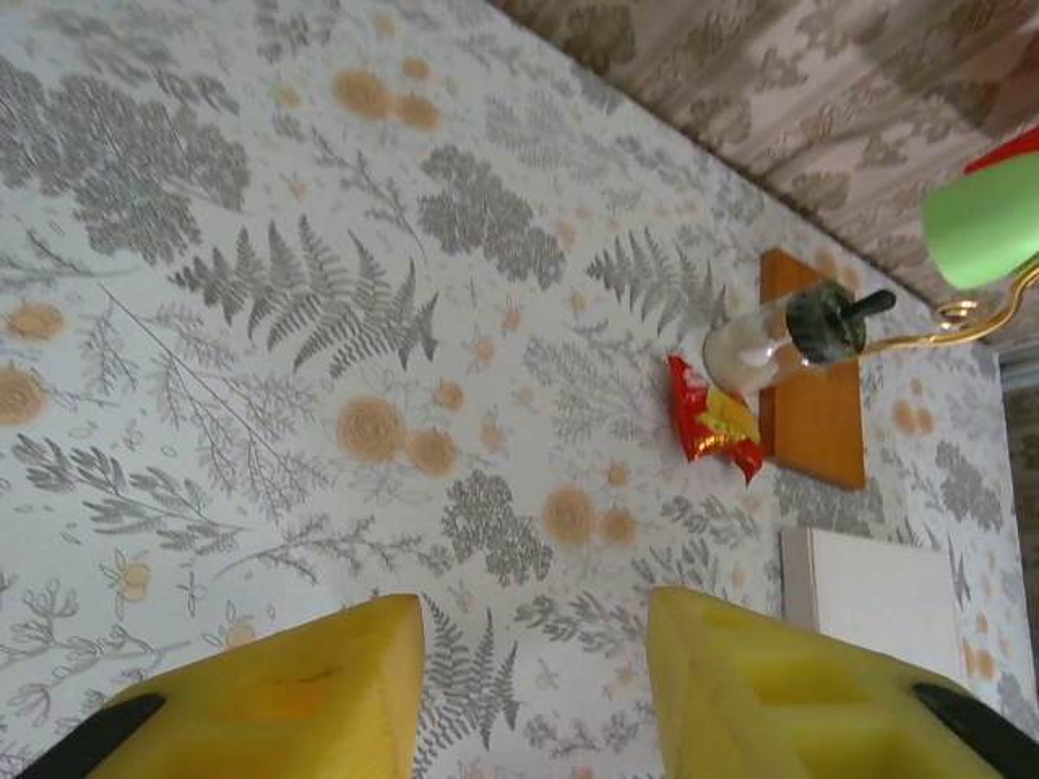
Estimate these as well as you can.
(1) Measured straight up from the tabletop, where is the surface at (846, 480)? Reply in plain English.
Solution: Its height is 0.7 inches.
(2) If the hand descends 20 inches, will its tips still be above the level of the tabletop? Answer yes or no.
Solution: No
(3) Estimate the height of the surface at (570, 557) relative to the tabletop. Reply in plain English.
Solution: It's 0.0 inches up.
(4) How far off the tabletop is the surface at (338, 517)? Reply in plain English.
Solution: It's 0.0 inches up.
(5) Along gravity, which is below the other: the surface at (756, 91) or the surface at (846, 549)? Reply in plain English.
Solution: The surface at (846, 549) is lower.
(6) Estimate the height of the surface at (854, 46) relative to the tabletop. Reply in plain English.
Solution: Its height is 5.8 inches.
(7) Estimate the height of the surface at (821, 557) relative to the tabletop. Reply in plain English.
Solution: Its height is 1.3 inches.
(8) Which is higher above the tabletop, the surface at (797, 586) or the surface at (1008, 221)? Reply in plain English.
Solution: The surface at (1008, 221) is higher.
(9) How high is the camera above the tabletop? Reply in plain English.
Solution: The camera is at 14.5 inches.
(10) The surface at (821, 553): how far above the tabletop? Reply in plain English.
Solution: Its height is 1.3 inches.
